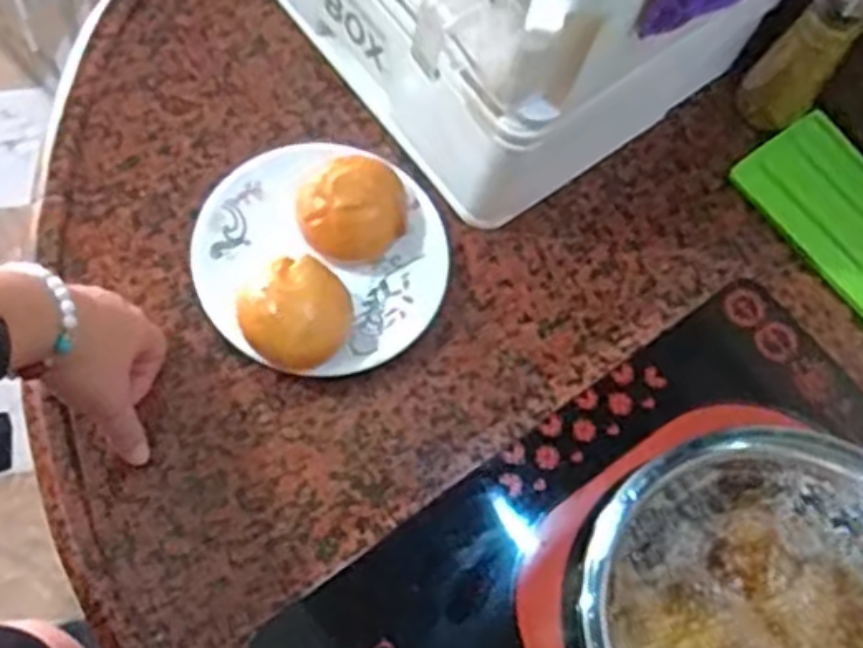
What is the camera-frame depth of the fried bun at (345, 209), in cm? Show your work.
Edges: (356, 152), (355, 265)
Physical size parallel to the image plane ≈ 7.0 cm
Size in the image = √((356 - 355)² + (265 - 152)²) = 113 px
Focal length ≈ 1000 px
Distance = focal length × physical size / size in the image = 1000 × 7.0 / 113 = 61.9 cm
